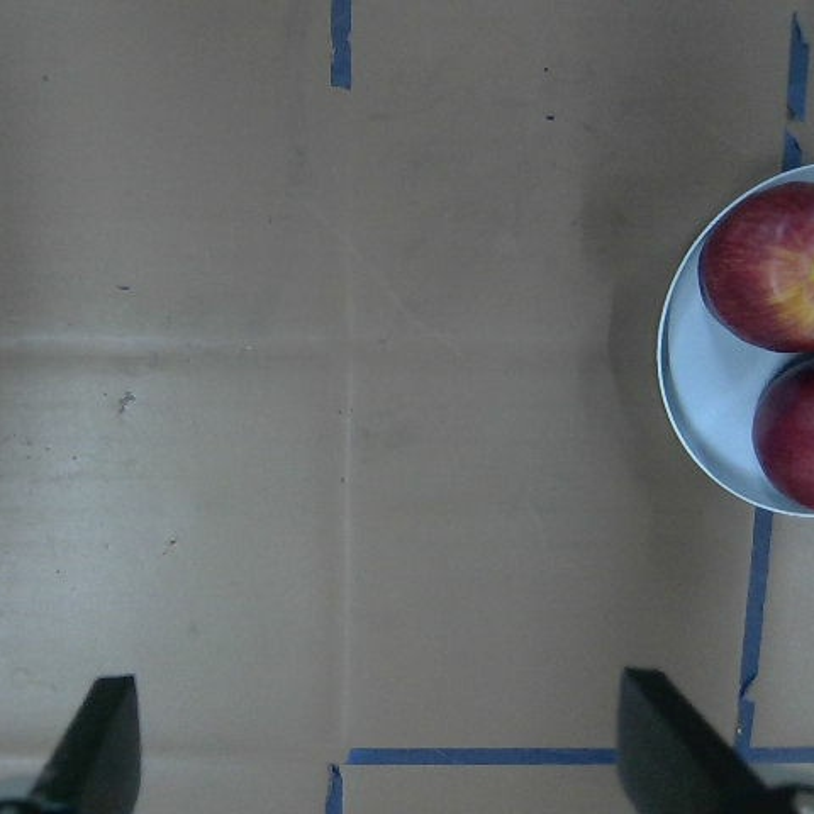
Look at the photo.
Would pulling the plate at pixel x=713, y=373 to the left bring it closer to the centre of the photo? Yes.
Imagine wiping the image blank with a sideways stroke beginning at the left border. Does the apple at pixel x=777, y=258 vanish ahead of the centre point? No.
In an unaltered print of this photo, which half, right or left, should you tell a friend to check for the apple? Right.
